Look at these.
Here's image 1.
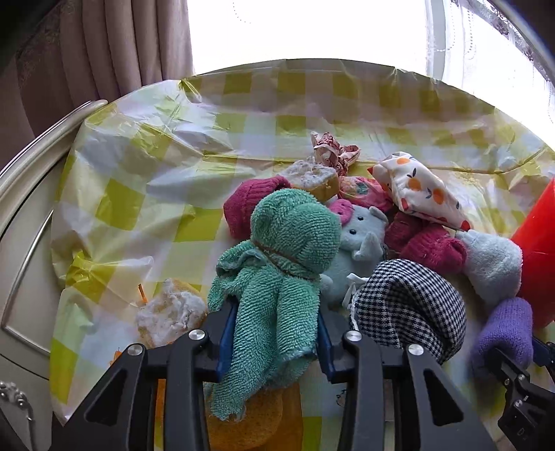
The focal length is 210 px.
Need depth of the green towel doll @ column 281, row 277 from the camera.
10.0 centimetres

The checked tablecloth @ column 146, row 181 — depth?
24.4 centimetres

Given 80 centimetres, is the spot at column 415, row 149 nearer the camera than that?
yes

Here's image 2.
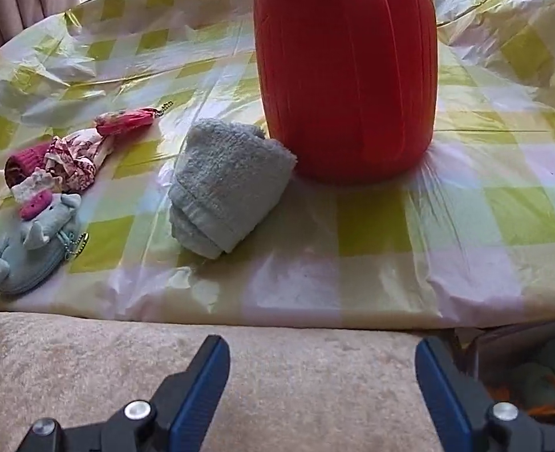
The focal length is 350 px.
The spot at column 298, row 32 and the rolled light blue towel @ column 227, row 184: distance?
10.2 centimetres

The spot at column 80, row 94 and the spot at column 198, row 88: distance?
25.3 centimetres

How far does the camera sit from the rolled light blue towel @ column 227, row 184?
21.4 centimetres

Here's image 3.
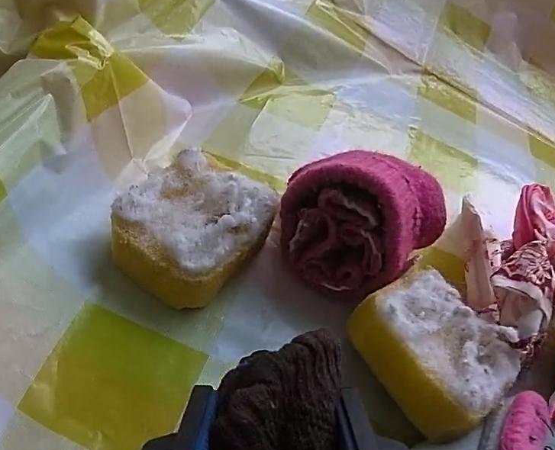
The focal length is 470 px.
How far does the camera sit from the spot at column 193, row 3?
28.1 centimetres

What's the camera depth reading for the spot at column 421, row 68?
39.2 centimetres

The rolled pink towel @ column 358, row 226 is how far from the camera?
18.7 centimetres

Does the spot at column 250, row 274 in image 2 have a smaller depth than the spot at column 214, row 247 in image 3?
no

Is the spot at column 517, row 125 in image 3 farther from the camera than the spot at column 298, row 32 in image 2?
yes

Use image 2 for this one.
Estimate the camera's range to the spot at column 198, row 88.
42.7 centimetres

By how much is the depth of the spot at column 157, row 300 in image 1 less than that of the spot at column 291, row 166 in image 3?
10.9 centimetres

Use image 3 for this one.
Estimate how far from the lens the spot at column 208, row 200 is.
19.9 centimetres

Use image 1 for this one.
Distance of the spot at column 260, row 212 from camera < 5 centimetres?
no

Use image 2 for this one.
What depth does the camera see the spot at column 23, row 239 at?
25.9 centimetres

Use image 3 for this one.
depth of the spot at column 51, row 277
17.3 centimetres

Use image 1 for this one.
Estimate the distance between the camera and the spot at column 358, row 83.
33.6 centimetres

